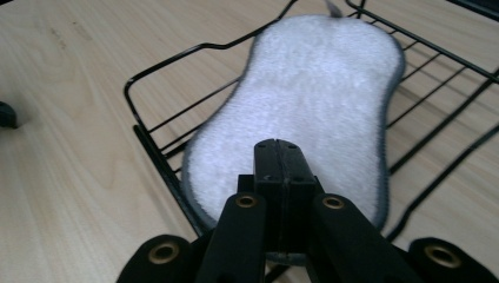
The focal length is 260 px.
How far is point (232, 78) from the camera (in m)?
0.223
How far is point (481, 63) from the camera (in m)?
0.210
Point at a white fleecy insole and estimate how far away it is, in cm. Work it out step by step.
Pixel: (308, 98)
Edge pixels: (214, 114), (384, 134)
Size in the image = sqrt((384 - 214)^2 + (134 - 114)^2) = 171 px
Physical size ≈ 8.6 cm
Distance from the camera = focal length * physical size / size in the image = 260 * 8.6 / 171 = 13.1 cm
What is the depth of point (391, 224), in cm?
14.7
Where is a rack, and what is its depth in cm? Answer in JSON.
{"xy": [164, 137], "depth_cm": 19.4}
